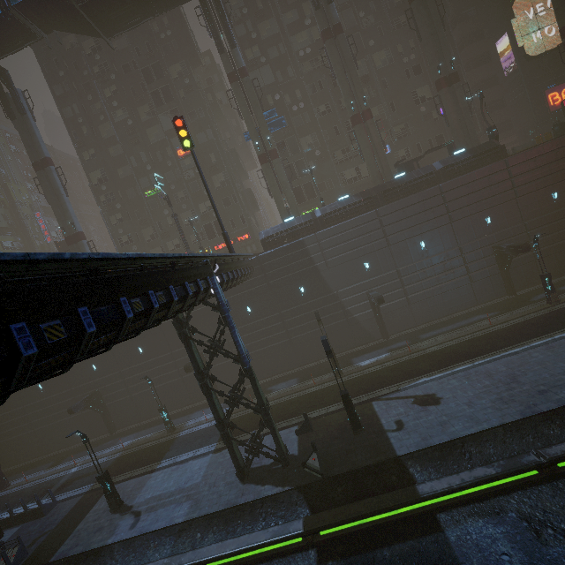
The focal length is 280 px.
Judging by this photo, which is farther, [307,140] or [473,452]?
[307,140]

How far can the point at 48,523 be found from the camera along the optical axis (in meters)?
18.6

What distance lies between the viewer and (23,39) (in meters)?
28.9

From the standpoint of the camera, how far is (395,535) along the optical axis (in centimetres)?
1116

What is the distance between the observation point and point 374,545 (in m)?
11.1

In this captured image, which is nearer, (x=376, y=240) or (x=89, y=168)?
(x=376, y=240)

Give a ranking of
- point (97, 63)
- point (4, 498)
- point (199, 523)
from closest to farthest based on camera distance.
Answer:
point (199, 523) → point (4, 498) → point (97, 63)

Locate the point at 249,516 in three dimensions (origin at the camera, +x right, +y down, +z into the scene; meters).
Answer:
(-1.63, 11.52, 13.88)

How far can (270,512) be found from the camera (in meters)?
13.7

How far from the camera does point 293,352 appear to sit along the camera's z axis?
2847 centimetres

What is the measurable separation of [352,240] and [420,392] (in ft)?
47.3

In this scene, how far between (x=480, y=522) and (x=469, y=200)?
2443 cm

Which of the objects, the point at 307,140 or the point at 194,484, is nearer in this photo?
the point at 194,484

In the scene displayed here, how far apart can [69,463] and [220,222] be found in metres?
27.2

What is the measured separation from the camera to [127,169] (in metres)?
38.8

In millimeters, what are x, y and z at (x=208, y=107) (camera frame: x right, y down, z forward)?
(-9769, -23223, 37438)

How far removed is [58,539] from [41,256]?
861 inches

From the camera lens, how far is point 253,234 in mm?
38625

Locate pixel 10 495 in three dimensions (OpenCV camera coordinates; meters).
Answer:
(-23.82, 18.64, 24.70)

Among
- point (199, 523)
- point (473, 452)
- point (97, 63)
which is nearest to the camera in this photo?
point (473, 452)

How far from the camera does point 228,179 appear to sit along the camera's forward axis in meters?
38.2

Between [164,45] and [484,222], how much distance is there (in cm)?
4396

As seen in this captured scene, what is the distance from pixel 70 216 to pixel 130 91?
19.1 meters
